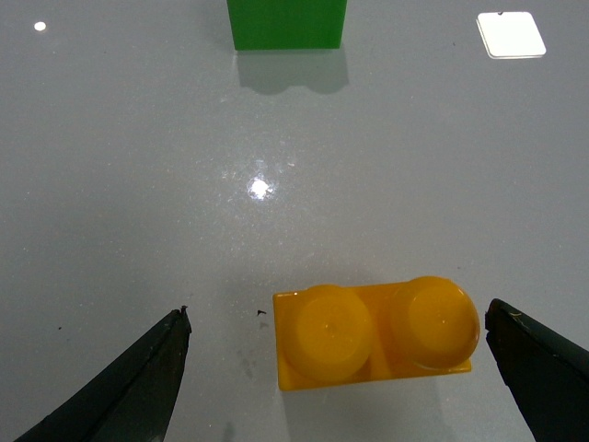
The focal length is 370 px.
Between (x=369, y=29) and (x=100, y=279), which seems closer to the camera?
(x=100, y=279)

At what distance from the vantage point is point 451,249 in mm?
179

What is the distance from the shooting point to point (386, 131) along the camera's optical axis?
0.20 m

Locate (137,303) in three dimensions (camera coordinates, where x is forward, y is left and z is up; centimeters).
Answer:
(16.7, 7.2, -3.5)

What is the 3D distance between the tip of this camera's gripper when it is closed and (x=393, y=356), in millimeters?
31

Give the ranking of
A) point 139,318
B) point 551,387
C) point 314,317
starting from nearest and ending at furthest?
point 551,387, point 314,317, point 139,318

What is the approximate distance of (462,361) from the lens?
10.5 cm

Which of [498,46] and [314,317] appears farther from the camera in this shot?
[498,46]

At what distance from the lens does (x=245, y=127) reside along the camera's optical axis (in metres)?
0.20

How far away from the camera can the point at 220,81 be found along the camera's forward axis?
0.21m

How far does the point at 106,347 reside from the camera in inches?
6.28

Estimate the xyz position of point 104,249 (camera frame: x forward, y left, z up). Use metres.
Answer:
(0.176, 0.092, -0.011)

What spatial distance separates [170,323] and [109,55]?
0.20 m

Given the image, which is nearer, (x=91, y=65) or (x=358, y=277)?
(x=358, y=277)

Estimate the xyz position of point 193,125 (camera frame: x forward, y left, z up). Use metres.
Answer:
(0.203, 0.056, 0.056)

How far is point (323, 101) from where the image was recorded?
21.1cm

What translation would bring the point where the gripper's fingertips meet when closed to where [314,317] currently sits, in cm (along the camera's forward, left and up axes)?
(0.5, 0.3, -0.5)

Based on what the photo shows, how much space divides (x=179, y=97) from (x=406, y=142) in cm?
13.1

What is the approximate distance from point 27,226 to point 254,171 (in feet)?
0.38

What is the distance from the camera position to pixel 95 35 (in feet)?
0.74

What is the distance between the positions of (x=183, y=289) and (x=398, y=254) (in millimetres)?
103

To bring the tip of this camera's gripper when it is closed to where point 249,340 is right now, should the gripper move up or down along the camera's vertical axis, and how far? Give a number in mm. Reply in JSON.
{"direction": "down", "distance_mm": 29}

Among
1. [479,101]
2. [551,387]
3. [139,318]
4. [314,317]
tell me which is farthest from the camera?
[479,101]

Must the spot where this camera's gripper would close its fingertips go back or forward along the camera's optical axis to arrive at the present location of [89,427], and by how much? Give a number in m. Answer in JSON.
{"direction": "back", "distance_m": 0.040}

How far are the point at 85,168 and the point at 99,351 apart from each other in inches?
3.72

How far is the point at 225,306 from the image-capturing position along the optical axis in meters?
0.17

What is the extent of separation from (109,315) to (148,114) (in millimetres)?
111
